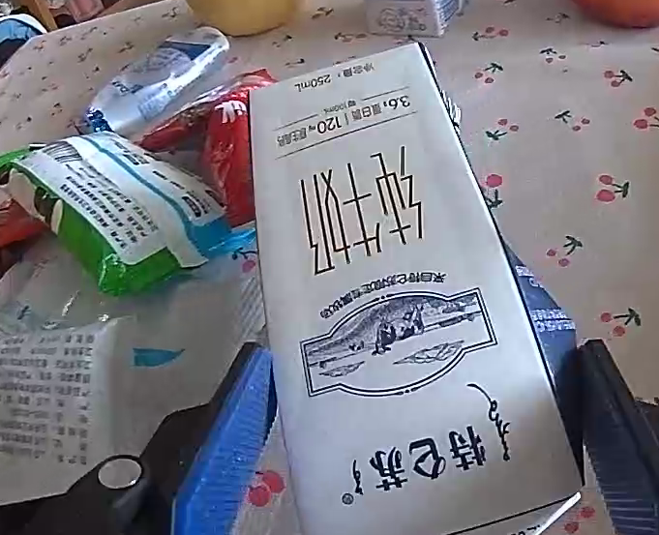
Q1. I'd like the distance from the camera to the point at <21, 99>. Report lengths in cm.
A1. 40.0

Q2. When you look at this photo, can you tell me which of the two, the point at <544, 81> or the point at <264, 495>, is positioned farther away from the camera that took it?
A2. point at <544, 81>

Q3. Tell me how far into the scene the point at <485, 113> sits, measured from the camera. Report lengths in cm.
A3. 23.5

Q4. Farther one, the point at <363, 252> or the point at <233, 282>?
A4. point at <233, 282>

